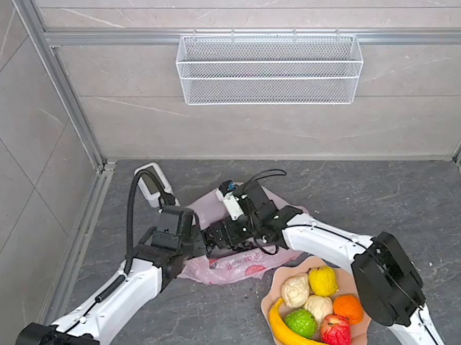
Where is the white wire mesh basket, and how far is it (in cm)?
(208, 74), 90.1 cm
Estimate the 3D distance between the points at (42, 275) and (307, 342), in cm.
68.8
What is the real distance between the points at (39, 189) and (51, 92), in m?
0.274
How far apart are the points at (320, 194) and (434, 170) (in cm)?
39.2
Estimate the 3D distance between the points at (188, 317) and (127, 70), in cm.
66.9
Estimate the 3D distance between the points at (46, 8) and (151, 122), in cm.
38.2
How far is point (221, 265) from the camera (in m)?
0.884
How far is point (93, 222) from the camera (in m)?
1.089
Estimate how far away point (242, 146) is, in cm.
123.6
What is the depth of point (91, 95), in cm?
108.5
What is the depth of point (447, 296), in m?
0.939
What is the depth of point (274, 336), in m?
0.807
